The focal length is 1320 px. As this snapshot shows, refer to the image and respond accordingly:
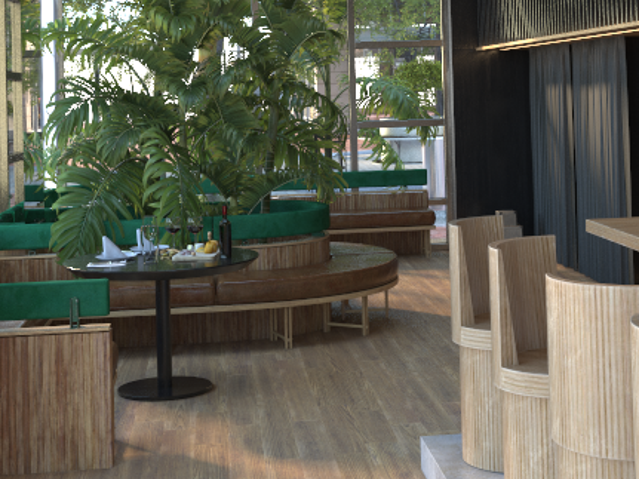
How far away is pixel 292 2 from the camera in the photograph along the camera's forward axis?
9.68m

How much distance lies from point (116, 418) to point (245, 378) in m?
1.04

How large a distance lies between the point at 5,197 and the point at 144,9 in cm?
160

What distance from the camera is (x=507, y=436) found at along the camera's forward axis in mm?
4679

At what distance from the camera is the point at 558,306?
12.6 ft

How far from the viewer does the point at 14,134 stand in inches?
353

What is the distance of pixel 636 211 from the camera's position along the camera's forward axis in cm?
1032

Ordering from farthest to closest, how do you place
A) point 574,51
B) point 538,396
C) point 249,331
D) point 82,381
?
point 574,51 > point 249,331 > point 82,381 > point 538,396

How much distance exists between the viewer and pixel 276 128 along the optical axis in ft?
32.3

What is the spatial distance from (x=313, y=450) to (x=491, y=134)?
7420mm

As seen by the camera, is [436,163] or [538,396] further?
[436,163]

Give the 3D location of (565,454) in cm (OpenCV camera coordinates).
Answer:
(72, 62, 390)

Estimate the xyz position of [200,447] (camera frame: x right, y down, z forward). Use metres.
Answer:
(-0.56, 0.97, 6.51)

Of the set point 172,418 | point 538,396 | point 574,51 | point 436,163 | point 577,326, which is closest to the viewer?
point 577,326

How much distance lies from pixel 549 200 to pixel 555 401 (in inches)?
345

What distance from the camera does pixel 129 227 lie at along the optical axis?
29.4 ft

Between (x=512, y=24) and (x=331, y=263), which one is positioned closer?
(x=331, y=263)

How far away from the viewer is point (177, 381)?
783 cm

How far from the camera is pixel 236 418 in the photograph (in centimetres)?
701

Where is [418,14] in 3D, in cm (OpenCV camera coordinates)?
(101, -230, 1332)

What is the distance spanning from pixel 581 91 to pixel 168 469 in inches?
247

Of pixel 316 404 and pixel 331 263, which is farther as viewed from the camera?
pixel 331 263

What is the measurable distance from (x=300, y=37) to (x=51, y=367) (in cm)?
405
